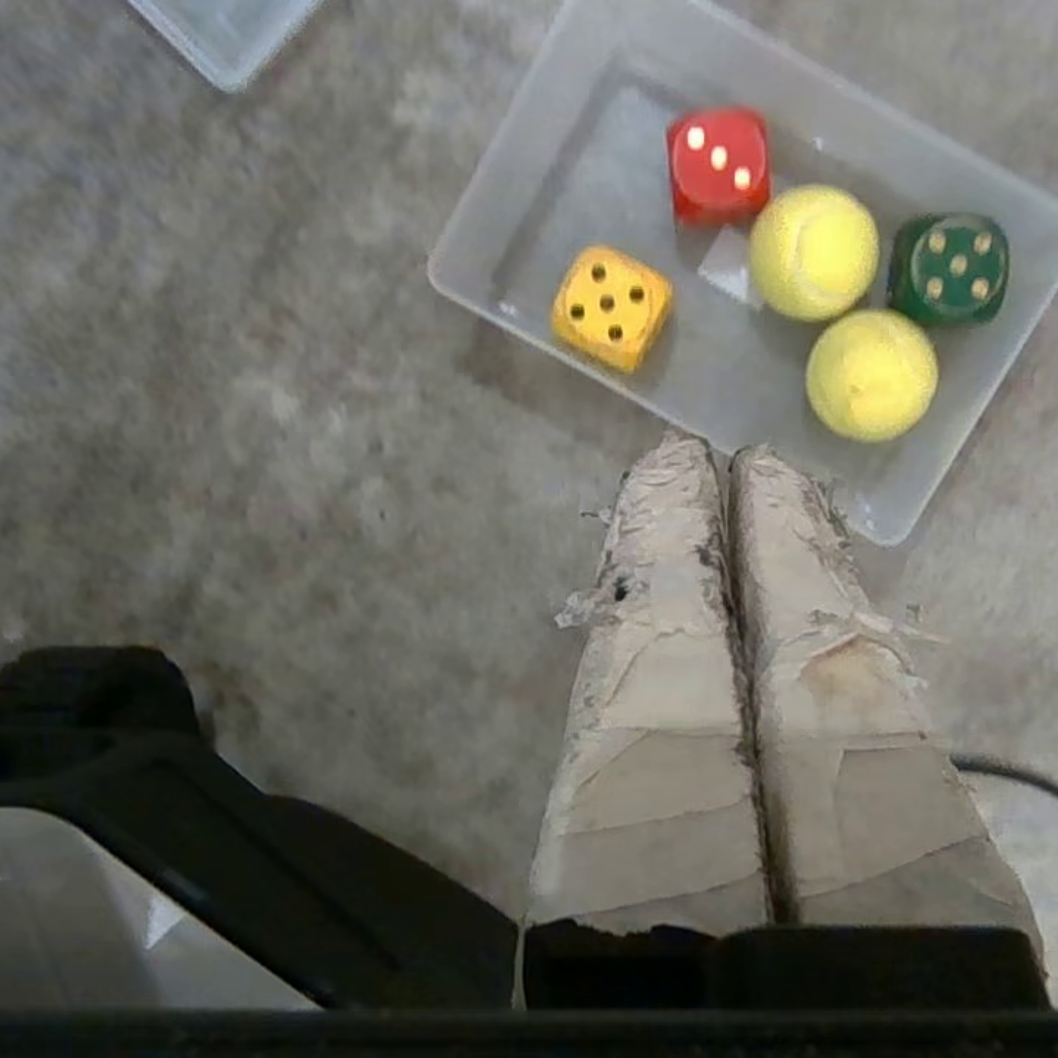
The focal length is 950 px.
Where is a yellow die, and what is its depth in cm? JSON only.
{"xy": [613, 291], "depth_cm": 47.0}
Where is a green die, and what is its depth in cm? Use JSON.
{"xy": [947, 288], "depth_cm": 45.8}
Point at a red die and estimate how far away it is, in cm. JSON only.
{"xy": [717, 137], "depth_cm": 45.8}
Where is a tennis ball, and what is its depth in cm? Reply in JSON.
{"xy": [816, 229], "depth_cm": 45.3}
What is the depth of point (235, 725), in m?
0.561
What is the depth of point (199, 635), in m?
0.556
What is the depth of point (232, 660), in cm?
55.6
